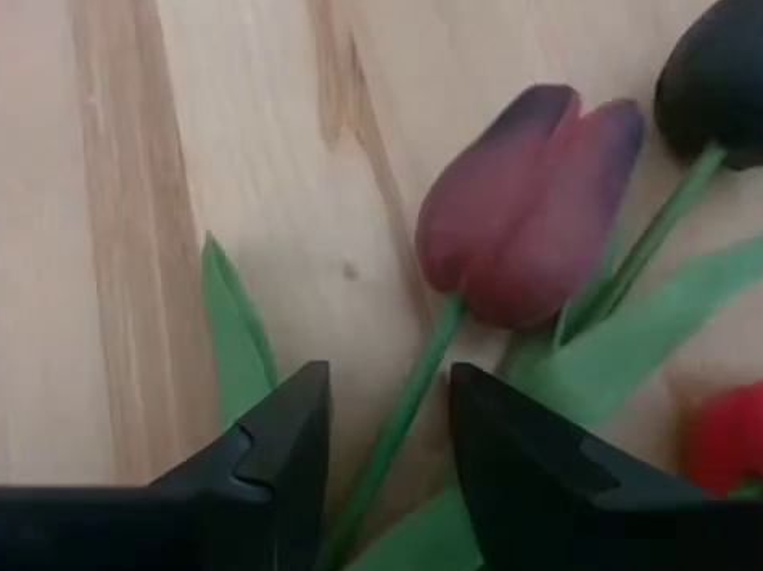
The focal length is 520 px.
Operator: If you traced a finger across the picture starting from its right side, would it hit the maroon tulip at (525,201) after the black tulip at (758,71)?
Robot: yes
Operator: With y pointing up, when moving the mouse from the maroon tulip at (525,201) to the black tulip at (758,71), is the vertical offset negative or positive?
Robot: positive
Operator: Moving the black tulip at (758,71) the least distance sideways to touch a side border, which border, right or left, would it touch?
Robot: right
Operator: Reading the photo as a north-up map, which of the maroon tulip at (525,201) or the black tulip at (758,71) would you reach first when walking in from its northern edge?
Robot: the black tulip
